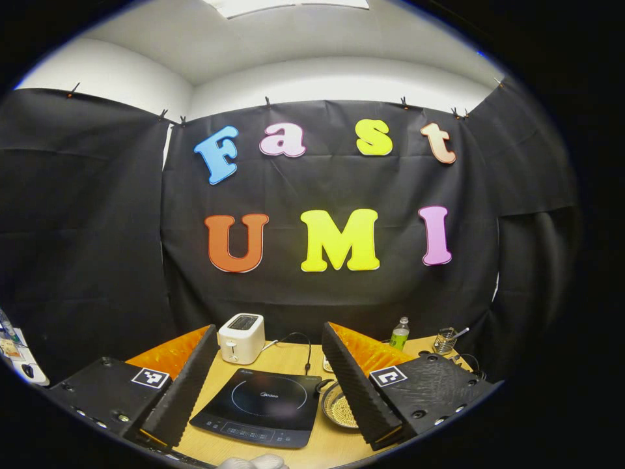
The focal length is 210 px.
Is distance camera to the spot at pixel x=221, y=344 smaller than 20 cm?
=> nope
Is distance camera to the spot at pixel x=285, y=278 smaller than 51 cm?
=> nope
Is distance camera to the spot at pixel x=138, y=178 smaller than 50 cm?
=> nope
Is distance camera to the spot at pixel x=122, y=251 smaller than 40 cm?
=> nope
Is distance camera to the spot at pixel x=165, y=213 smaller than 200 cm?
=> yep
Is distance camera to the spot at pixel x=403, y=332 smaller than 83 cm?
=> yep
